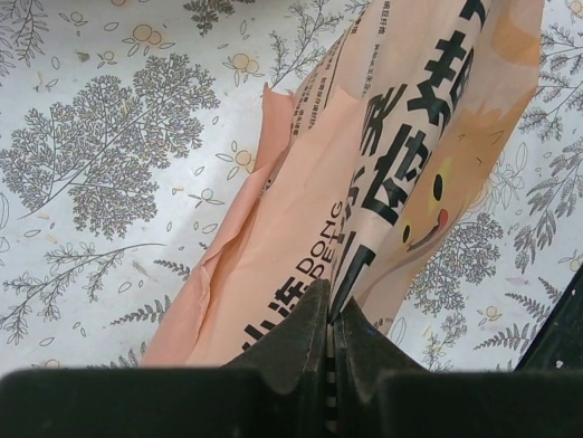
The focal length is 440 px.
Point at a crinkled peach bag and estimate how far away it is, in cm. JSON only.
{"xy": [384, 146], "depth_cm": 11.8}
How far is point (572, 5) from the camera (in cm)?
31.9
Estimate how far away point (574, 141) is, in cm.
31.6
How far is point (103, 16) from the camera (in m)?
0.260
